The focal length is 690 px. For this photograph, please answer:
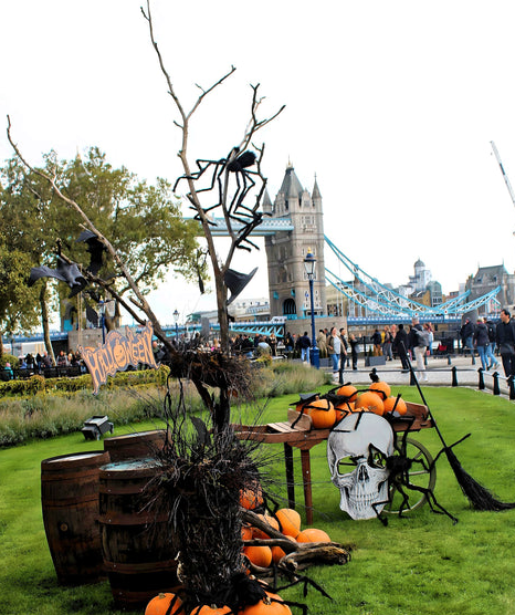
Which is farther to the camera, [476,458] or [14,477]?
[14,477]

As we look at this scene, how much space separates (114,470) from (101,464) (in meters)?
0.93

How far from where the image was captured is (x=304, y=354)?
3047 cm

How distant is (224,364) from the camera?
398 cm

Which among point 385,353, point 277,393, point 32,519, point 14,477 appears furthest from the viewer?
point 385,353

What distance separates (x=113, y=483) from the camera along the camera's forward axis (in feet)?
14.0

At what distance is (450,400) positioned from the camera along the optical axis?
13.1 meters

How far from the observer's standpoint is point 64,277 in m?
4.10

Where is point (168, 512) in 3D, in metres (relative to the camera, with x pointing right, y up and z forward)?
(-0.51, -1.18, 3.94)

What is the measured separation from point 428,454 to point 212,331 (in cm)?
263

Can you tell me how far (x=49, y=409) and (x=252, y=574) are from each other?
1163 centimetres

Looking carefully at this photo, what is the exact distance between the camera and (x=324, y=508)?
6.38m

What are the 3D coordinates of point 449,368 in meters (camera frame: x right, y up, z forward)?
(6.42, -2.05, 22.94)

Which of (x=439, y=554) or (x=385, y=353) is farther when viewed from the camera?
(x=385, y=353)

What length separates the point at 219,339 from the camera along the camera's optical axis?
14.7 ft

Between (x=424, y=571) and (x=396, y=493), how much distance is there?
2005mm

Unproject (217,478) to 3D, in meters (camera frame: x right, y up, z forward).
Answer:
(-0.22, -0.92, 3.67)

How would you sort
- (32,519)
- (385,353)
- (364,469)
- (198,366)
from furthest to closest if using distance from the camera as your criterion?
(385,353)
(32,519)
(364,469)
(198,366)

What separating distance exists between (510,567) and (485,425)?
5617mm

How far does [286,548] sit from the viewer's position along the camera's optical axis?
4.72 meters

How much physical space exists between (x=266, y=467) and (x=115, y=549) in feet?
3.52

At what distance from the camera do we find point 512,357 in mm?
15643

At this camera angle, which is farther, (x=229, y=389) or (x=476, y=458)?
(x=476, y=458)
